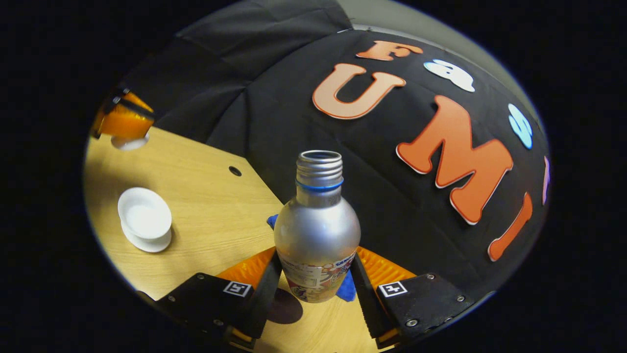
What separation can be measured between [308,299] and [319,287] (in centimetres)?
4.7

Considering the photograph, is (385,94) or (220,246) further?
(385,94)

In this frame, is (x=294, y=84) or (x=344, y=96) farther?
(x=294, y=84)

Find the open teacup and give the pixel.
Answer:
[145, 218]

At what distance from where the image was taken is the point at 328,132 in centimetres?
46.4

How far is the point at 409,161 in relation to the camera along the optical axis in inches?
13.54

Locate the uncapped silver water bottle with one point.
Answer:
(317,230)

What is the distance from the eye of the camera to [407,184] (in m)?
0.347

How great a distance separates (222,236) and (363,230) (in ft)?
1.147

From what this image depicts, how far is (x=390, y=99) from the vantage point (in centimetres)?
38.1

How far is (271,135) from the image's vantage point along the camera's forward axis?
0.572 metres

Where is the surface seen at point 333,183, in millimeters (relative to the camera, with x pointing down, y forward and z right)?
(1, 81, 9)

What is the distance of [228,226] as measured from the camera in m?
0.286

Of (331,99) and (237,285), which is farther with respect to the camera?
(331,99)

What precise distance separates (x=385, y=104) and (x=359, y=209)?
1.167ft

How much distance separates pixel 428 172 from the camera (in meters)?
0.318

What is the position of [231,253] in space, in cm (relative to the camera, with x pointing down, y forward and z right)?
(15.1, 23.0, -15.4)

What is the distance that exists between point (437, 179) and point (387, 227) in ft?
0.630

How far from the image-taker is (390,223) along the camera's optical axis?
366mm
